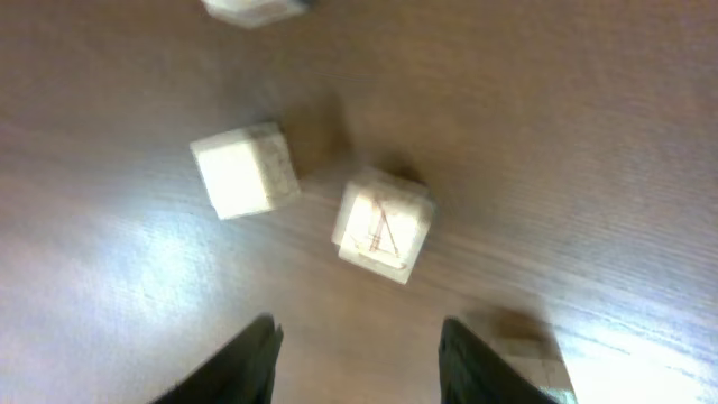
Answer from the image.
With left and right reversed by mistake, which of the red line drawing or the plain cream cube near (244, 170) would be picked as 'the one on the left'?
the red line drawing
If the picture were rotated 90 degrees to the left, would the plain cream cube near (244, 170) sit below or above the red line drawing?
below
